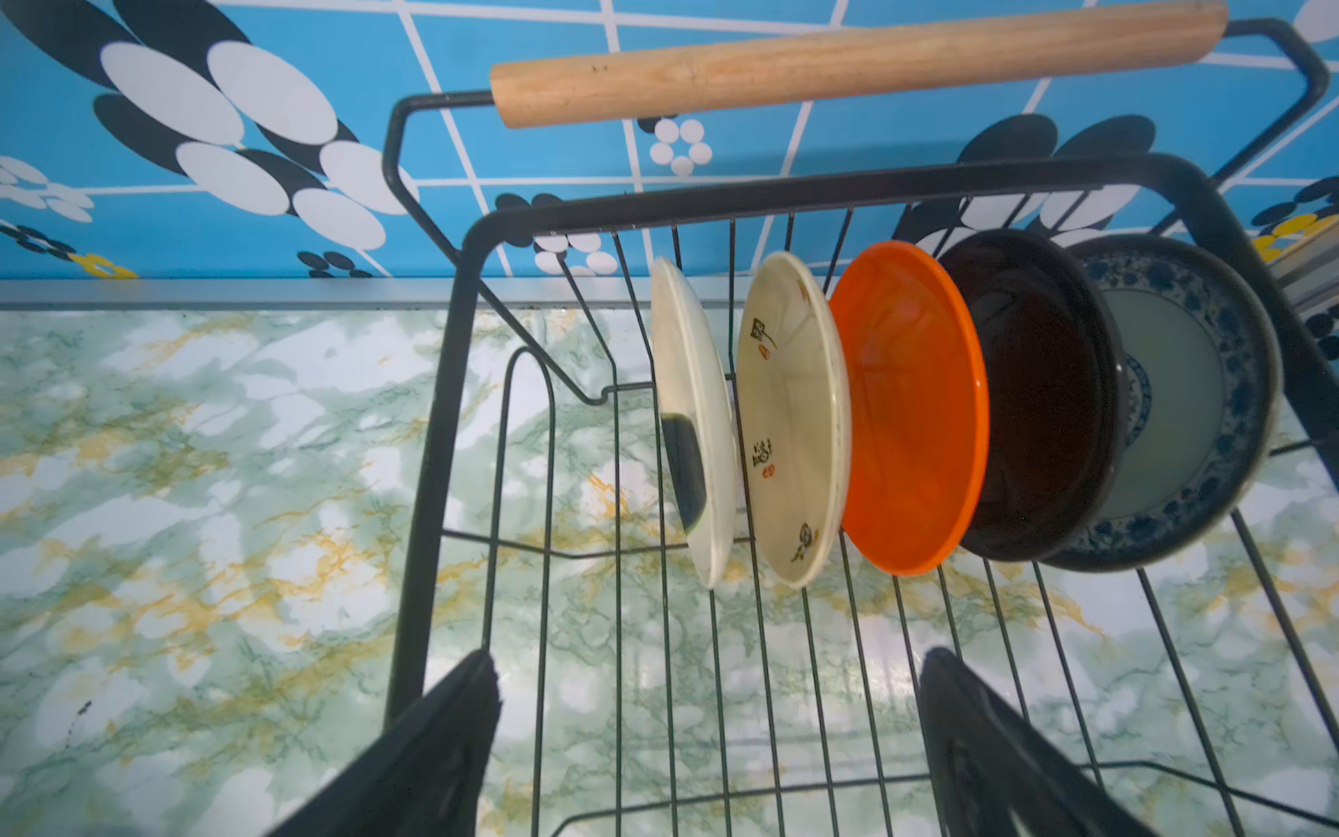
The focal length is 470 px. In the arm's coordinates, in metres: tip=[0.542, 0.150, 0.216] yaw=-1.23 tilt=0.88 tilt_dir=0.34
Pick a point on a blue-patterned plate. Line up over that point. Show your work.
Blue-patterned plate: pixel (1197, 333)
Where the gripper would land: (699, 648)
Offset right in the picture ≈ 0.204 m
Offset up in the picture ≈ 0.113 m
Picture right, in the arm's axes = (cos(yaw), sin(yaw)) = (cos(-1.23), sin(-1.23)) = (0.334, -0.942)
Picture up, in the arm's axes = (-sin(yaw), cos(yaw)) = (0.942, 0.334)
Move = offset right * picture right + offset up * picture up = 0.204 * (0.334, -0.942) + 0.113 * (0.942, 0.334) = (0.175, -0.154) m
Target = tip + move = (0.542, 0.150) + (0.175, -0.154) = (0.717, -0.004) m
Distance to move = sqrt(0.175^2 + (-0.154)^2) = 0.233 m
Lined up to begin with (within 0.02 m)? 0.233 >= 0.02, so no
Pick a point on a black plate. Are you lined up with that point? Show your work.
Black plate: pixel (1043, 321)
Where the gripper would land: (699, 648)
Offset right in the picture ≈ 0.148 m
Offset up in the picture ≈ 0.124 m
Picture right, in the arm's axes = (cos(yaw), sin(yaw)) = (cos(-1.23), sin(-1.23)) = (0.334, -0.942)
Picture up, in the arm's axes = (-sin(yaw), cos(yaw)) = (0.942, 0.334)
Move = offset right * picture right + offset up * picture up = 0.148 * (0.334, -0.942) + 0.124 * (0.942, 0.334) = (0.166, -0.098) m
Target = tip + move = (0.542, 0.150) + (0.166, -0.098) = (0.708, 0.052) m
Distance to move = sqrt(0.166^2 + (-0.098)^2) = 0.193 m
Lined up (within 0.02 m)? 0.193 >= 0.02, so no
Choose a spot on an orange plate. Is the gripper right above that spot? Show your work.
Orange plate: pixel (899, 309)
Where the gripper would land: (699, 648)
Offset right in the picture ≈ 0.095 m
Offset up in the picture ≈ 0.140 m
Picture right, in the arm's axes = (cos(yaw), sin(yaw)) = (cos(-1.23), sin(-1.23)) = (0.334, -0.942)
Picture up, in the arm's axes = (-sin(yaw), cos(yaw)) = (0.942, 0.334)
Move = offset right * picture right + offset up * picture up = 0.095 * (0.334, -0.942) + 0.140 * (0.942, 0.334) = (0.164, -0.043) m
Target = tip + move = (0.542, 0.150) + (0.164, -0.043) = (0.706, 0.107) m
Distance to move = sqrt(0.164^2 + (-0.043)^2) = 0.170 m
Lined up (within 0.02 m)? 0.170 >= 0.02, so no
